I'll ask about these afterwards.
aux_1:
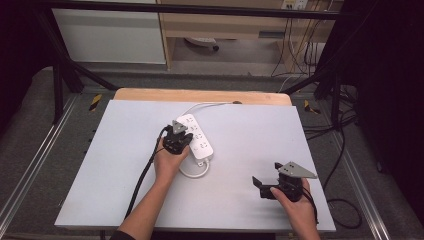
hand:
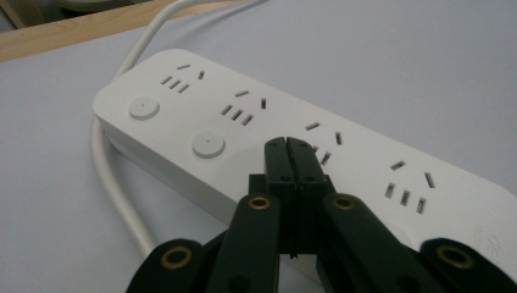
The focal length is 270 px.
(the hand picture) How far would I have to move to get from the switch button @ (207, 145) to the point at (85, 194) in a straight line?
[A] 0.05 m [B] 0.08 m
B
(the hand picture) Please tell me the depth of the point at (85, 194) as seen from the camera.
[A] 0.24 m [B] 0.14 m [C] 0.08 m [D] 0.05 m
B
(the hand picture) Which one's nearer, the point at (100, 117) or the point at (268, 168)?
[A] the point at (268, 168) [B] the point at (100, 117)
A
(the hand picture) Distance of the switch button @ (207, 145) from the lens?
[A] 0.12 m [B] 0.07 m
A
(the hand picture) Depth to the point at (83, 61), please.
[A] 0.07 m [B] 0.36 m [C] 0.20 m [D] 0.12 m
C
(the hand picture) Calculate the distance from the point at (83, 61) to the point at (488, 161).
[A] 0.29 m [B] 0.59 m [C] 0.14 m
A
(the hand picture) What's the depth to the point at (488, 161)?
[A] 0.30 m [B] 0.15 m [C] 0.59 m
B
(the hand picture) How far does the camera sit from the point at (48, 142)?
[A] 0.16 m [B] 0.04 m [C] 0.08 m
A
